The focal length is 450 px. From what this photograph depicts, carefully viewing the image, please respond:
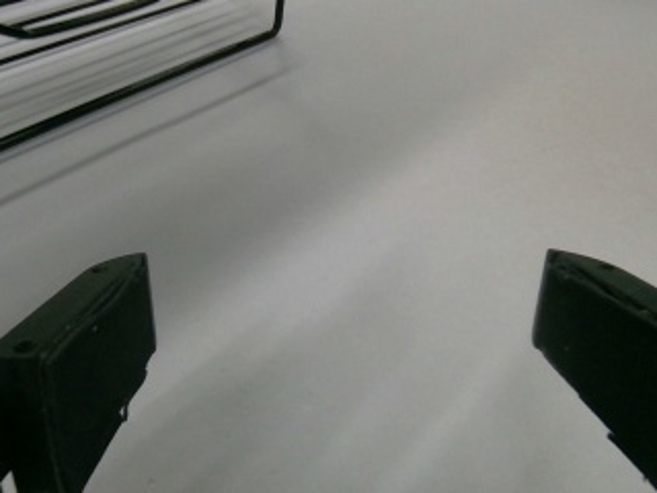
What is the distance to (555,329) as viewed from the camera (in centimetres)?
8.9

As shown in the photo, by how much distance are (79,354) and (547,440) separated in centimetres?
12.9

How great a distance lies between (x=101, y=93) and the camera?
0.630 feet

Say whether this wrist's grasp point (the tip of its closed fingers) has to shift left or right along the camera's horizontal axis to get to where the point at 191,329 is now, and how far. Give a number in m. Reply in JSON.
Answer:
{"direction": "left", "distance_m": 0.044}

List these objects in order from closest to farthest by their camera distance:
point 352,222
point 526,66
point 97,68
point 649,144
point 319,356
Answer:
point 319,356 < point 352,222 < point 97,68 < point 649,144 < point 526,66

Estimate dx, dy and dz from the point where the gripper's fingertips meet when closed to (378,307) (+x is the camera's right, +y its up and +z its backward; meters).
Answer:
(0.015, -0.013, -0.037)

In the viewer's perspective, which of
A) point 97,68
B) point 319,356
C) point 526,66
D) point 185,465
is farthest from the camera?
point 526,66

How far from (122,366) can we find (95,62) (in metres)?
0.183

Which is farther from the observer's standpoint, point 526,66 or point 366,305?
point 526,66

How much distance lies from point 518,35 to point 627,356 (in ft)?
0.820

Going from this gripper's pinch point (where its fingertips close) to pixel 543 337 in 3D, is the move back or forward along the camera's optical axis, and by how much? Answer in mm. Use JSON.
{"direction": "back", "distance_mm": 21}

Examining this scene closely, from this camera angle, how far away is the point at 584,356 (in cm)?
8.3

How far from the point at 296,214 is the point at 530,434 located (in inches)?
4.09

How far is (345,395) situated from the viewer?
13.2 cm

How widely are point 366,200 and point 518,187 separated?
0.221ft

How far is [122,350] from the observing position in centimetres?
7.7

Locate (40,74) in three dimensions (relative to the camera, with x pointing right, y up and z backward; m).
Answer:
(-0.132, 0.078, -0.194)

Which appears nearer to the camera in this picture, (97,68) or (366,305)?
(366,305)

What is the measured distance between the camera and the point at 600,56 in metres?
0.267

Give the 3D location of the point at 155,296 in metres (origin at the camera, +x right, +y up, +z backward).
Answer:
(-0.056, -0.016, -0.141)

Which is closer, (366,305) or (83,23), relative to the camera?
(366,305)

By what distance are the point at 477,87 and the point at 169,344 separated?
19.5 cm

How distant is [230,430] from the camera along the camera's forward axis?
12.2 cm

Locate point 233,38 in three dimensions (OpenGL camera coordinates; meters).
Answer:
(-0.050, 0.110, -0.231)

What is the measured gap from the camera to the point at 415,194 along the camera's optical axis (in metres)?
0.183

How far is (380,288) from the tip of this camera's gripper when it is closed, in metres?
0.045

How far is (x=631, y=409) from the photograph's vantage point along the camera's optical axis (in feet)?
0.243
